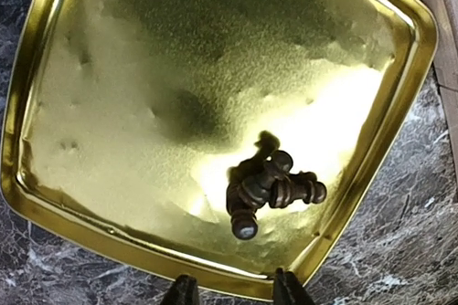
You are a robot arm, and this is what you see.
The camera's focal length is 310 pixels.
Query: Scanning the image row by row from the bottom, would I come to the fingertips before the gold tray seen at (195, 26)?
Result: yes
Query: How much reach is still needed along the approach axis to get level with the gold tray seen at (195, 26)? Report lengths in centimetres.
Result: 7.1 cm
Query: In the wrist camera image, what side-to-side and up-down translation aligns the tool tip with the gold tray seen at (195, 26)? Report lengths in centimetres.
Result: 1.7 cm to the left, then 7.1 cm up
